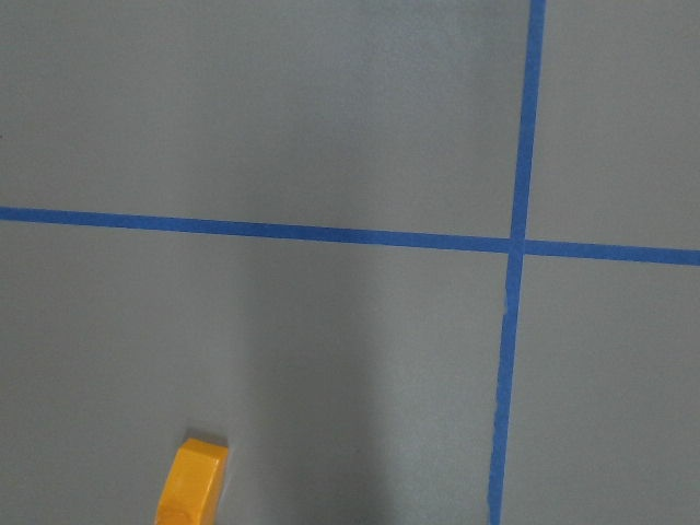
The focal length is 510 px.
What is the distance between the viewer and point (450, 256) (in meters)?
0.349

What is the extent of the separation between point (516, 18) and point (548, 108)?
6.4 centimetres

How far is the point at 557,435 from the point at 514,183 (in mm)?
176

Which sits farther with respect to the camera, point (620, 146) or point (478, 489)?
point (478, 489)

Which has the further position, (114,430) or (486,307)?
(114,430)

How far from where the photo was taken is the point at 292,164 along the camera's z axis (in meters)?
0.356

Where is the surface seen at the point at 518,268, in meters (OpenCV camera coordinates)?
(0.114, 0.005, 0.344)

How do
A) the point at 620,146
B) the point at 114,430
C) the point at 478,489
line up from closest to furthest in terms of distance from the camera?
the point at 620,146 → the point at 478,489 → the point at 114,430

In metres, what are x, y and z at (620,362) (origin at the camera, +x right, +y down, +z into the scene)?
(0.182, 0.069, 0.341)

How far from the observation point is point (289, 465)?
1.208ft

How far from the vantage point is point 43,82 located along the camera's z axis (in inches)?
14.64

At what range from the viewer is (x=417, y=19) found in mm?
342

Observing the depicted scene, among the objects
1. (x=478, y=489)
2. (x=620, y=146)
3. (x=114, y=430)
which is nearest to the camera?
(x=620, y=146)

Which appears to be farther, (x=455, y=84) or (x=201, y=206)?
(x=201, y=206)

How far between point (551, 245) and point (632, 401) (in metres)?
0.119

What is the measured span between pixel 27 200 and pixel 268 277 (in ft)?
0.630

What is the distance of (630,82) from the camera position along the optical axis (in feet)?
1.083

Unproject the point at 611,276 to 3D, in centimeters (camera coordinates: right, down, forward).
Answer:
(17.4, 1.0, 33.8)

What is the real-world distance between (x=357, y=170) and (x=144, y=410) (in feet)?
0.779

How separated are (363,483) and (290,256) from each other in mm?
172

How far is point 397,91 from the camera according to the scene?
0.346 m

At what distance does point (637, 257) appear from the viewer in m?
0.336

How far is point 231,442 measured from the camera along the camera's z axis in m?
0.372
